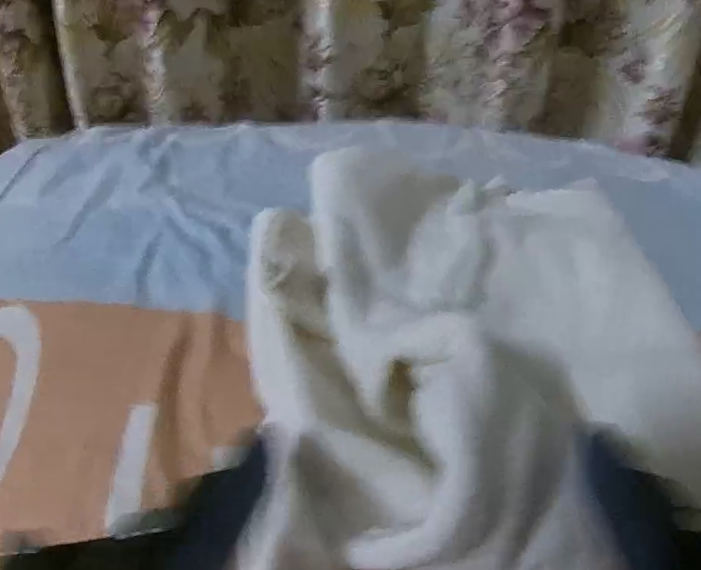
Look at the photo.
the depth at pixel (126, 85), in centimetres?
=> 61.3 cm.
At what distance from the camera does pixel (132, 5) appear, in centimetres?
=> 54.9 cm.
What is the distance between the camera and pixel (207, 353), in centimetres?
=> 22.9 cm.
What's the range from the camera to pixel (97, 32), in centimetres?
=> 53.4 cm.
